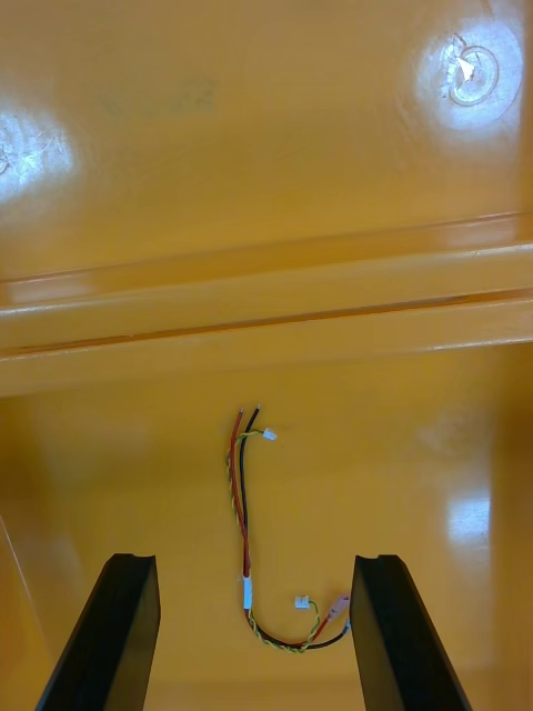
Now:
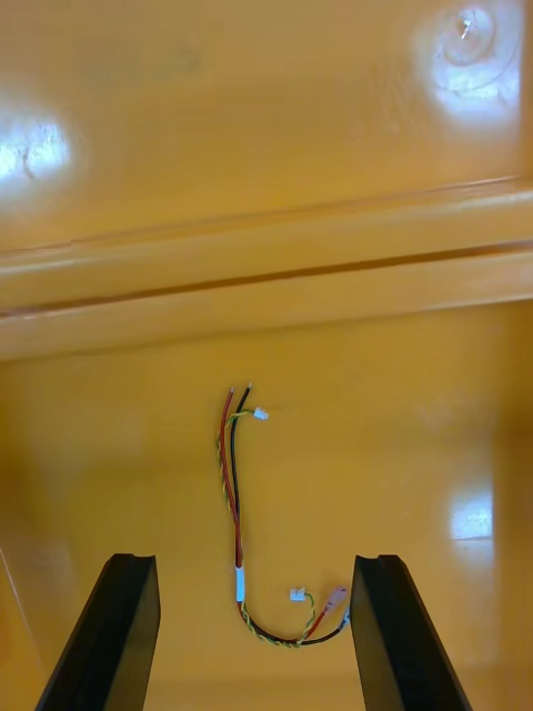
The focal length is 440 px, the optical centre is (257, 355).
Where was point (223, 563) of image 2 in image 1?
[231, 572]
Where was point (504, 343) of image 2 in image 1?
[503, 368]
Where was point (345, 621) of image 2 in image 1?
[348, 626]
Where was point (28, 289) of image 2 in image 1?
[54, 328]
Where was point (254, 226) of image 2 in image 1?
[271, 272]
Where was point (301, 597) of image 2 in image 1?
[305, 604]
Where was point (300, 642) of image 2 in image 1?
[305, 647]
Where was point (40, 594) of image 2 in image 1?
[54, 602]
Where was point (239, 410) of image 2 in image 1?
[248, 429]
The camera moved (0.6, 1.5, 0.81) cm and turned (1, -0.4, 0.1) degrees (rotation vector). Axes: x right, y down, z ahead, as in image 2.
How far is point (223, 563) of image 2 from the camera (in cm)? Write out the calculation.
Same point in image 1: (231, 572)
Lens distortion: small
Without the rotation = (231, 572) rotated by (-1, 0.4, -0.1) degrees = (234, 582)
Disparity in y = 582 - 563 = 19 px
Pixels from centre = 582 - 355 = 227 px
Depth = (focal length * move down - pixels from centre * move ahead) / disparity = (440 * 1.5 - 227 * 0.81) / 19 = (660 - 183.87) / 19 = 476.13 / 19 = 25.1 cm
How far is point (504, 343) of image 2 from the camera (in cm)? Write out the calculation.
Same point in image 1: (503, 368)
Lens distortion: small
Without the rotation = (503, 368) rotated by (-1, 0.4, -0.1) degrees = (507, 375)
Disparity in y = 375 - 343 = 32 px
Pixels from centre = 375 - 355 = 20 px
Depth = (focal length * move down - pixels from centre * move ahead) / disparity = (440 * 1.5 - 20 * 0.81) / 32 = (660 - 16.2) / 32 = 643.8 / 32 = 20.1 cm
